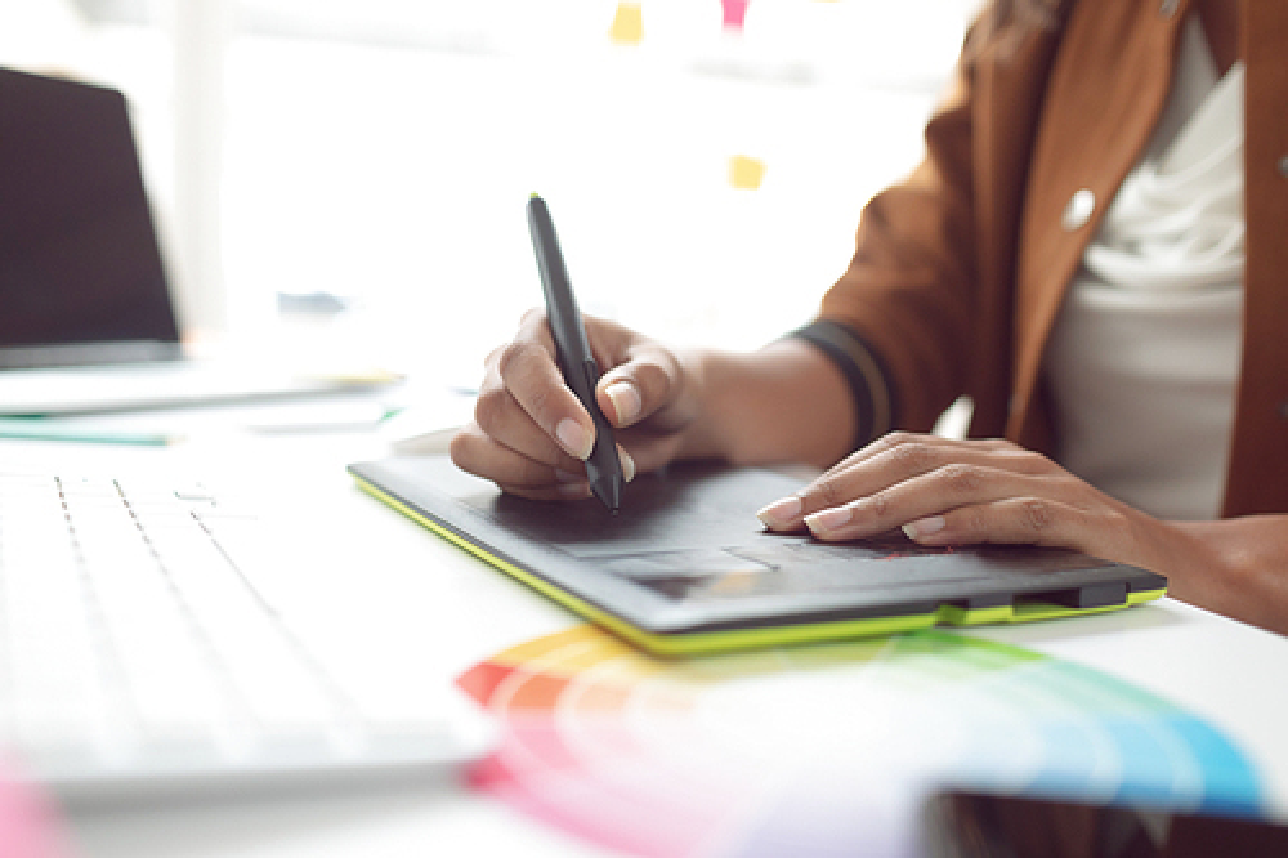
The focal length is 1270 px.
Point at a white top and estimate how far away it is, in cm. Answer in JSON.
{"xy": [1160, 307], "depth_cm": 63.9}
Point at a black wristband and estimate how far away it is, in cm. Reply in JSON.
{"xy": [856, 377], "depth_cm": 66.6}
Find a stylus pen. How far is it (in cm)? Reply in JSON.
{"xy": [575, 351], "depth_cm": 47.2}
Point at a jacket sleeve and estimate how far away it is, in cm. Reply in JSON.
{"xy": [941, 251], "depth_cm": 74.1}
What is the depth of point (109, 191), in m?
0.70
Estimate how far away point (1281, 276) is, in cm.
58.0
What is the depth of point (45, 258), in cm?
65.2
